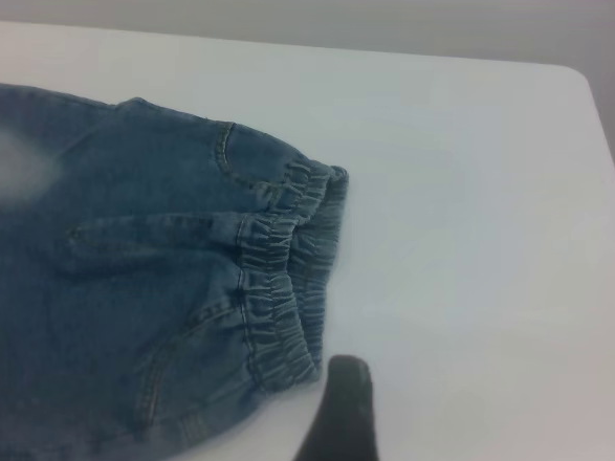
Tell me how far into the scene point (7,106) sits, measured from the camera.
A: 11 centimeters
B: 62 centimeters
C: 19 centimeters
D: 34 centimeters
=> B
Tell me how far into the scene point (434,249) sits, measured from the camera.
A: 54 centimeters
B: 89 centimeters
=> A
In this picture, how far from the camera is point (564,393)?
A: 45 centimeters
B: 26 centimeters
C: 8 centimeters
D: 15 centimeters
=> A
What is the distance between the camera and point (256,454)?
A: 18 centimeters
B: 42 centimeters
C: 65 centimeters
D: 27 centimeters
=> B
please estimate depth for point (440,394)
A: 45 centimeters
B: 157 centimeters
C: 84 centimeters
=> A
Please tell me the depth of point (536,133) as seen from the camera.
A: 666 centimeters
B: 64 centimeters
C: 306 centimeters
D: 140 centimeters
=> B
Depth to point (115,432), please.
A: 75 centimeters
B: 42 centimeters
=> B
